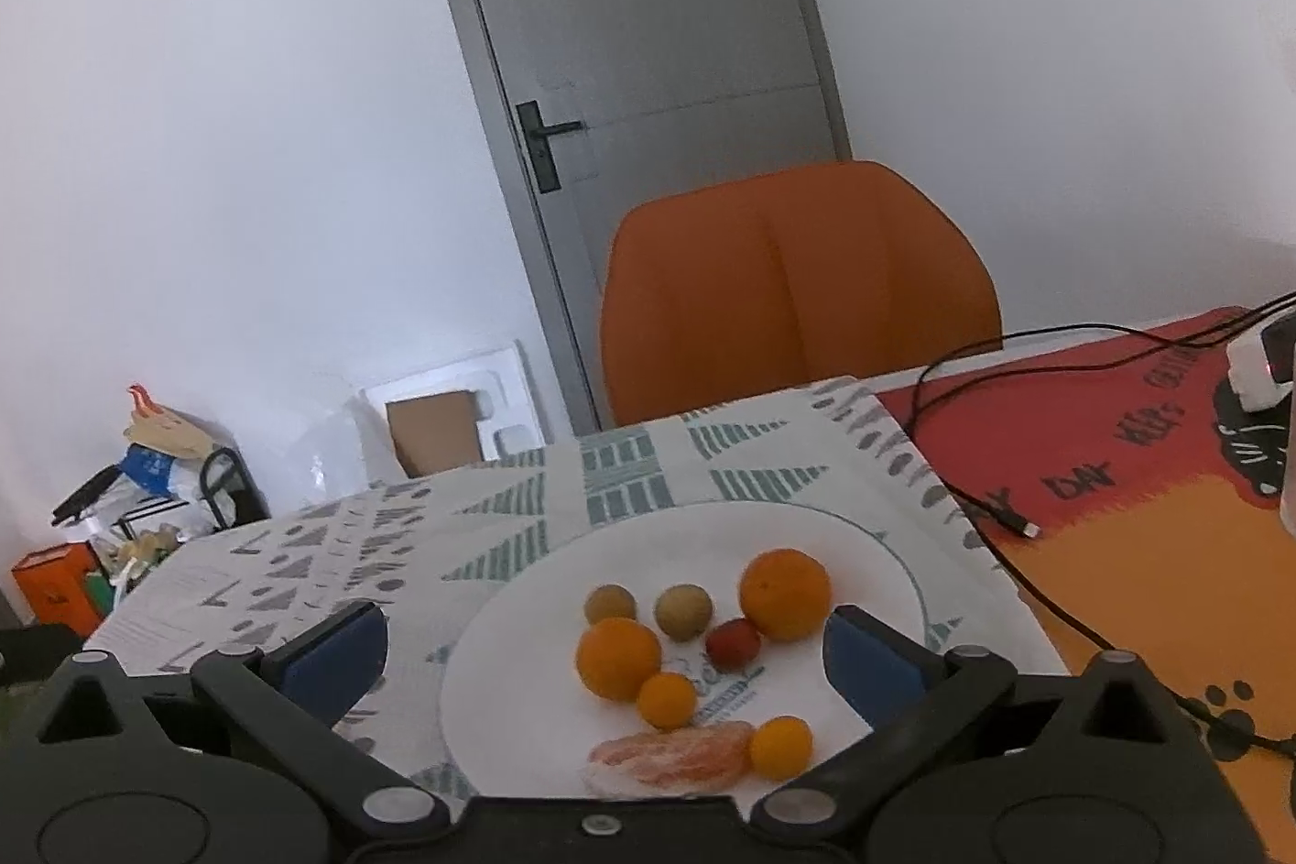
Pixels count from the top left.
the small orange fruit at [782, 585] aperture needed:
4.1 centimetres.
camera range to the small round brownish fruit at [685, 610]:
30.9 centimetres.
